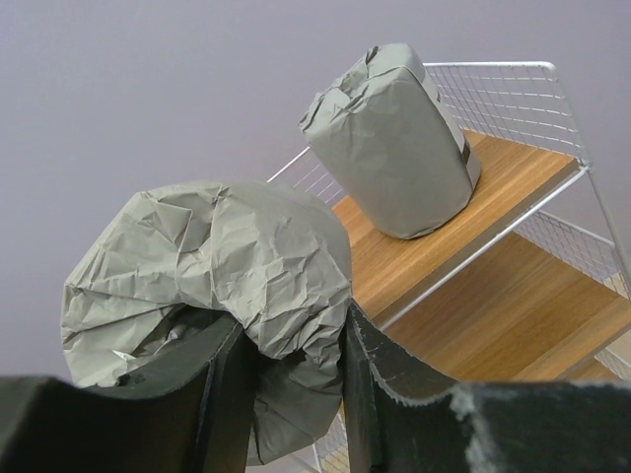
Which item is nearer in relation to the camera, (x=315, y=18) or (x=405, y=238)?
(x=405, y=238)

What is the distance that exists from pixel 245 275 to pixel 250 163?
0.354 metres

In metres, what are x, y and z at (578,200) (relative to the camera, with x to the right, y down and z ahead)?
(0.368, -0.056, 0.546)

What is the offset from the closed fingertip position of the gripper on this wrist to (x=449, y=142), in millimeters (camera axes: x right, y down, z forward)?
(94, -90, 110)

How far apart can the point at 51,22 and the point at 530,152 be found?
0.439 metres

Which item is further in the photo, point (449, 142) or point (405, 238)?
point (405, 238)

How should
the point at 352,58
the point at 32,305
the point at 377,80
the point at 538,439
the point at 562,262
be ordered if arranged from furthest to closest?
1. the point at 32,305
2. the point at 352,58
3. the point at 562,262
4. the point at 377,80
5. the point at 538,439

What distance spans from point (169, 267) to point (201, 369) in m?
0.053

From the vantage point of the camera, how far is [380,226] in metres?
0.302

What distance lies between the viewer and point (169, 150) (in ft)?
1.409

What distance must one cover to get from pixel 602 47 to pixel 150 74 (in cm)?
52.0

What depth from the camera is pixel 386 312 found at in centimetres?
26.3

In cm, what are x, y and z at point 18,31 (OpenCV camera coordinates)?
(-28.5, -19.6, 35.8)

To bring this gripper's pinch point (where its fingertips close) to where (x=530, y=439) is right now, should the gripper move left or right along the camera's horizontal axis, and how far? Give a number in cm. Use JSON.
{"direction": "right", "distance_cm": 2.5}

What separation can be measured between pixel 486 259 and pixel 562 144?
21.0 centimetres

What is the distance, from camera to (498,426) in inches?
1.21

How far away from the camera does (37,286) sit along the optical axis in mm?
476

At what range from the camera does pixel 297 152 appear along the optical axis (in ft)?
1.483

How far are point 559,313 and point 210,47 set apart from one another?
1.411ft

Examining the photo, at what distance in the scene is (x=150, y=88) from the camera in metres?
0.399

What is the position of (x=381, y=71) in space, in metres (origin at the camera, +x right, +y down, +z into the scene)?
(0.039, -0.112, 0.255)

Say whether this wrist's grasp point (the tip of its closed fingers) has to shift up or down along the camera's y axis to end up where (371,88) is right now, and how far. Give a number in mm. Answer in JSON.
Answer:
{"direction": "up", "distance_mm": 119}

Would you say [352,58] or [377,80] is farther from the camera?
[352,58]

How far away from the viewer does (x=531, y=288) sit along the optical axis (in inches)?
15.31

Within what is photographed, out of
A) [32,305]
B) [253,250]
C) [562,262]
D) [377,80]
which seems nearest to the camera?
[253,250]

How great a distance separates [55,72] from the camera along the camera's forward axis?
1.240 feet

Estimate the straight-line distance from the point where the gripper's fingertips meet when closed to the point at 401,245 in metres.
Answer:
0.165
